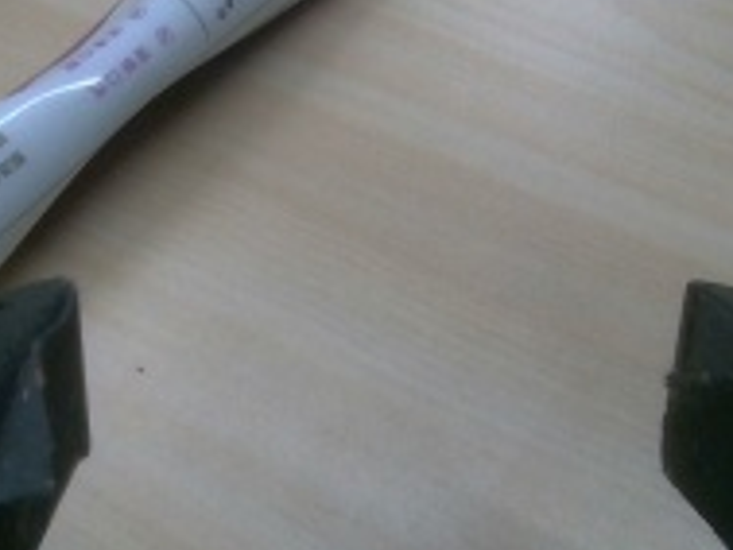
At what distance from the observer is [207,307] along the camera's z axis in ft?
0.509

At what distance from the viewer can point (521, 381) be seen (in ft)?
0.495

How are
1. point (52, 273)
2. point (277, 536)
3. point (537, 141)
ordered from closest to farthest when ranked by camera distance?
1. point (277, 536)
2. point (52, 273)
3. point (537, 141)

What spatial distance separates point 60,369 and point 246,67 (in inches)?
4.61

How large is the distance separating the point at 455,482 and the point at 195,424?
1.76 inches

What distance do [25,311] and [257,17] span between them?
103 millimetres

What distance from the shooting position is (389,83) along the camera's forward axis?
18.6cm

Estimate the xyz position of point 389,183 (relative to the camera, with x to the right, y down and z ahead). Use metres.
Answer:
(0.004, -0.019, 0.172)

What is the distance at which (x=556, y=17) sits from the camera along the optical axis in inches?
7.88

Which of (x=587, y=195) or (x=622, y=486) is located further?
(x=587, y=195)

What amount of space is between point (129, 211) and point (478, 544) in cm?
9.1

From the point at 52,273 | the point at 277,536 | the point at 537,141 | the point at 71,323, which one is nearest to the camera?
the point at 71,323

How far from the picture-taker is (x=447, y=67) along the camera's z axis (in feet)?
0.622

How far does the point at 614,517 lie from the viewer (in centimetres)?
13.9

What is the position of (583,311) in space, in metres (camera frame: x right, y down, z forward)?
(0.039, 0.007, 0.159)

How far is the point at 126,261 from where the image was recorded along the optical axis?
160 mm

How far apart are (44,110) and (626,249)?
0.110 meters

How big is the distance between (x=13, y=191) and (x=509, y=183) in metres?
0.095

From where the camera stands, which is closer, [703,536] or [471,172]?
[703,536]

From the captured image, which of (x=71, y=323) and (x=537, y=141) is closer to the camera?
(x=71, y=323)

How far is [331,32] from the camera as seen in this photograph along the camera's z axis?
0.194 meters

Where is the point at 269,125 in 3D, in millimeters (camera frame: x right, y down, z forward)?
(-21, -32, 178)

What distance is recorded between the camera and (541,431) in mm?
146
